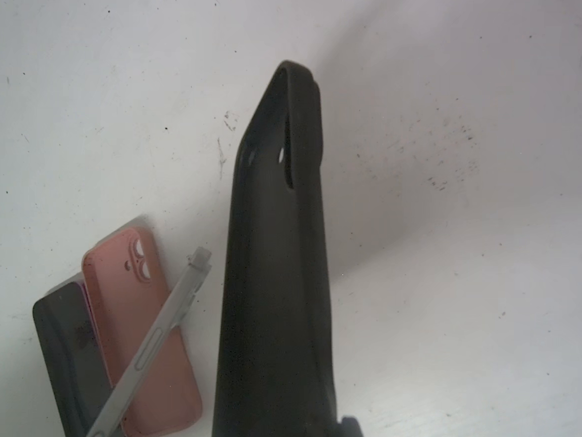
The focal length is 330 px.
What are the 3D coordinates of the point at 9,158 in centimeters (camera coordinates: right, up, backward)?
(-27.0, 5.2, -36.7)

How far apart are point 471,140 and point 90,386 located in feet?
1.118

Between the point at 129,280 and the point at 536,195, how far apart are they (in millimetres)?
294

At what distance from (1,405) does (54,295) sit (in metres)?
0.147

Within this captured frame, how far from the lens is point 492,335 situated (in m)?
0.171

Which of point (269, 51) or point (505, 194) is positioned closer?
point (505, 194)

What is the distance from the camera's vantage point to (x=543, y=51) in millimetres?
170

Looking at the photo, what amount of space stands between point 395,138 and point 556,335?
135mm

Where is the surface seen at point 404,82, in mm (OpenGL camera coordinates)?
(70, 77, -202)

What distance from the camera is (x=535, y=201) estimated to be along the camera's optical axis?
0.547 feet

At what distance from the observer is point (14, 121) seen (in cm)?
36.7

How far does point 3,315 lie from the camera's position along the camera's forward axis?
36.2 centimetres

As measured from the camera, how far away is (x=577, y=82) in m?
0.163

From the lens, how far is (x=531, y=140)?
0.170 metres

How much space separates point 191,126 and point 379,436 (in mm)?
243

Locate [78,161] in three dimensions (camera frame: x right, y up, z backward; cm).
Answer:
(-18.4, 4.5, -32.4)

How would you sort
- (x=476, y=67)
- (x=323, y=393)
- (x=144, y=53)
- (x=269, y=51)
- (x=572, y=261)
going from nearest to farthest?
(x=323, y=393) < (x=572, y=261) < (x=476, y=67) < (x=269, y=51) < (x=144, y=53)

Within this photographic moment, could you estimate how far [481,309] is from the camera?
0.175 metres

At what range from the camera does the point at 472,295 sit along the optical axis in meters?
0.177

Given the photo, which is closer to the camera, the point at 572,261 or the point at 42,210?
the point at 572,261

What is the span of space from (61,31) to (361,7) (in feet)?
0.921

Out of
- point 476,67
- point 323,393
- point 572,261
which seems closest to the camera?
point 323,393
